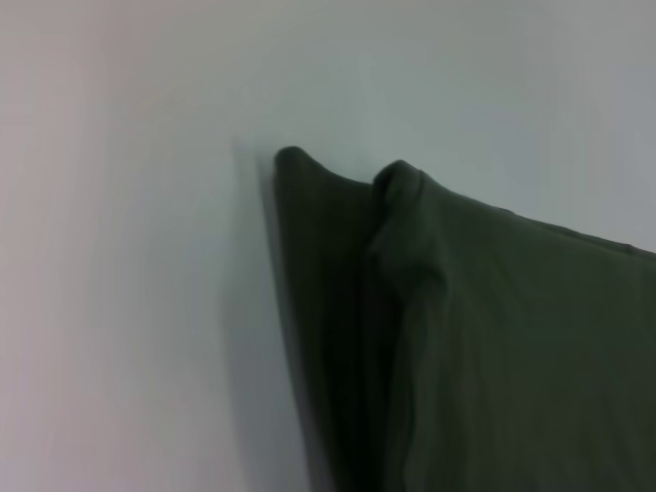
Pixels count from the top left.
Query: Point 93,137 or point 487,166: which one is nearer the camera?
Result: point 93,137
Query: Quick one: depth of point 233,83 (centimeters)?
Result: approx. 23.4 cm
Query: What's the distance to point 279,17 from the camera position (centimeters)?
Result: approx. 26.8 cm
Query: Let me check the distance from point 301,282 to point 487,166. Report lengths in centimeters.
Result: approx. 16.0 cm
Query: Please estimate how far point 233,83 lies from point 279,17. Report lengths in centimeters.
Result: approx. 5.2 cm
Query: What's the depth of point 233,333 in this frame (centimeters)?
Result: approx. 19.0 cm
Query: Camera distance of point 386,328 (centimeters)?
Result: approx. 20.4 cm
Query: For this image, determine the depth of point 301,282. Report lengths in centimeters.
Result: approx. 21.0 cm
